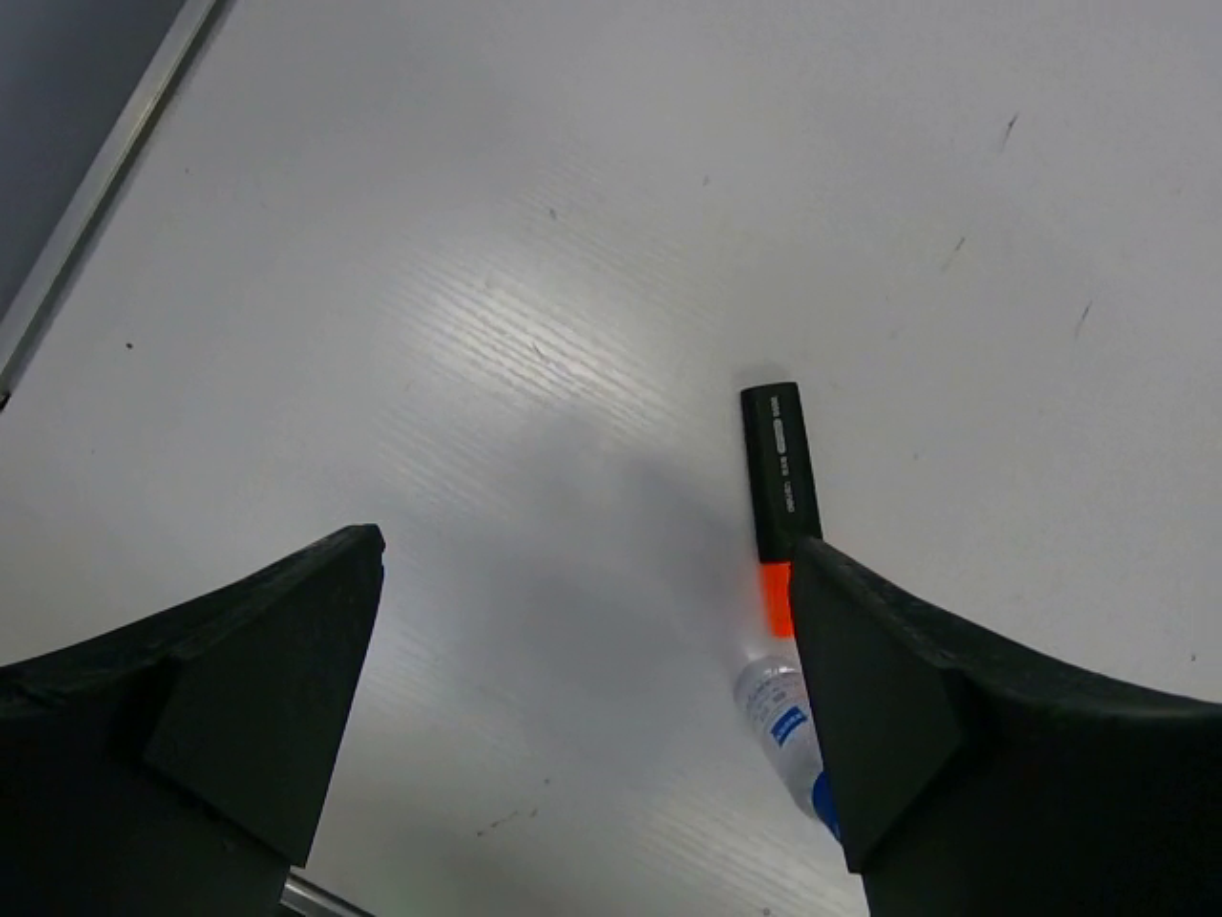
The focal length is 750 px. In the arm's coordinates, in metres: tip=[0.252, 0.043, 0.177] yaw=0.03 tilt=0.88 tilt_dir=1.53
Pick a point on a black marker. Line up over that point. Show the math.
Black marker: pixel (781, 469)
Going straight down, the gripper lands at: (569, 502)
Error right in the image ≈ 0.085 m
Error up in the image ≈ 0.014 m
Image right, in the arm's axes = (cos(yaw), sin(yaw)) = (cos(0.03), sin(0.03)) = (1.000, 0.030)
Image up, in the arm's axes = (-sin(yaw), cos(yaw)) = (-0.030, 1.000)
Move = error right × image right + error up × image up = 0.085 × (1.000, 0.030) + 0.014 × (-0.030, 1.000) = (0.085, 0.017) m
Target = tip + move = (0.252, 0.043) + (0.085, 0.017) = (0.337, 0.060) m
Distance to move = √(0.085² + 0.017²) = 0.087 m
Lined up already (within 0.02 m)? 0.087 ≥ 0.02, so no
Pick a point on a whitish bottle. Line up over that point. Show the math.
Whitish bottle: pixel (781, 713)
Going straight down, the gripper lands at: (569, 502)
Error right in the image ≈ 0.076 m
Error up in the image ≈ -0.073 m
Image right, in the arm's axes = (cos(yaw), sin(yaw)) = (cos(0.03), sin(0.03)) = (1.000, 0.030)
Image up, in the arm's axes = (-sin(yaw), cos(yaw)) = (-0.030, 1.000)
Move = error right × image right + error up × image up = 0.076 × (1.000, 0.030) + (-0.073) × (-0.030, 1.000) = (0.078, -0.071) m
Target = tip + move = (0.252, 0.043) + (0.078, -0.071) = (0.330, -0.028) m
Distance to move = √(0.078² + (-0.071)²) = 0.105 m
Lined up already (within 0.02 m)? 0.105 ≥ 0.02, so no
